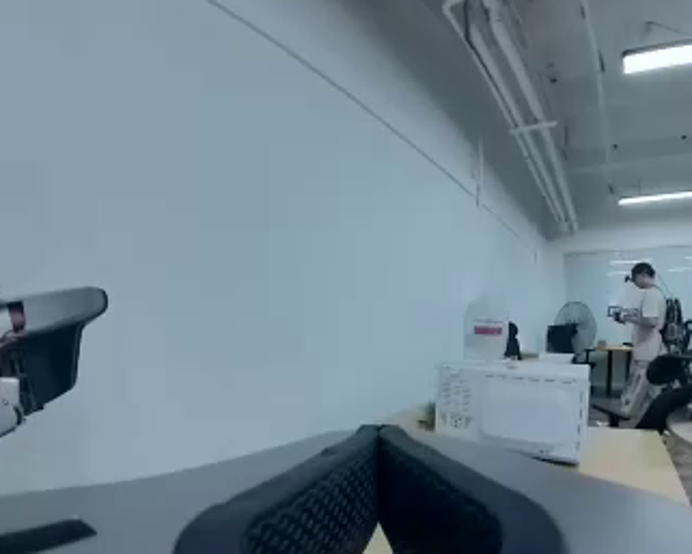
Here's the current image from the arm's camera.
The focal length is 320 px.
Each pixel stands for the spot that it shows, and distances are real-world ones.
spatial distance the spot at pixel <307, 296> to the spot at pixel <604, 173>: 5835 millimeters
camera range to the spot at pixel <604, 173>: 4402 millimeters
range the spot at pixel <78, 255> to the spot at pixel <261, 42>: 926 millimeters
the spot at pixel <134, 414> / the spot at pixel <248, 205> distance: 675 millimeters
the spot at pixel <134, 414> distance to camera: 727 millimeters
